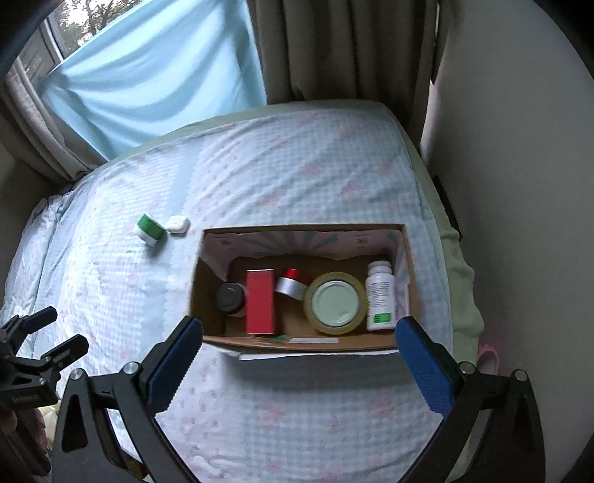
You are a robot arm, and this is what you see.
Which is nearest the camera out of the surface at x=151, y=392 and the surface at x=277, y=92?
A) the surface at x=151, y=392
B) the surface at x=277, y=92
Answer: A)
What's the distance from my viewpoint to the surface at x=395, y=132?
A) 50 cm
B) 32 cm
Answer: A)
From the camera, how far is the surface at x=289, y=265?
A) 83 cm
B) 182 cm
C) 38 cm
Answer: C)
